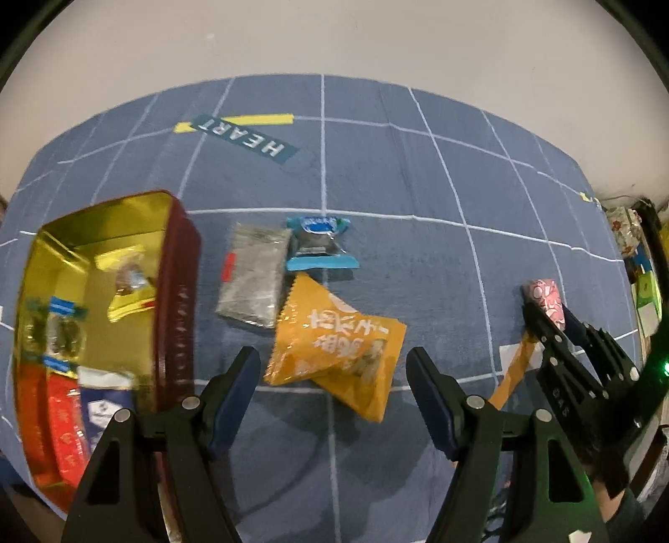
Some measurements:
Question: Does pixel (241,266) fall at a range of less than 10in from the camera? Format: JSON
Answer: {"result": true}

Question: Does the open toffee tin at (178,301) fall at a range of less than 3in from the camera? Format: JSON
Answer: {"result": false}

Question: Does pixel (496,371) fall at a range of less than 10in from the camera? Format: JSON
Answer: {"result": true}

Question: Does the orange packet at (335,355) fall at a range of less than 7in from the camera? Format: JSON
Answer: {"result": true}

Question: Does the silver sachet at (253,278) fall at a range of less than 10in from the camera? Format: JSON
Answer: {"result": true}

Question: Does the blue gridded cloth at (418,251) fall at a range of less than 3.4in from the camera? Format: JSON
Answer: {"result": false}

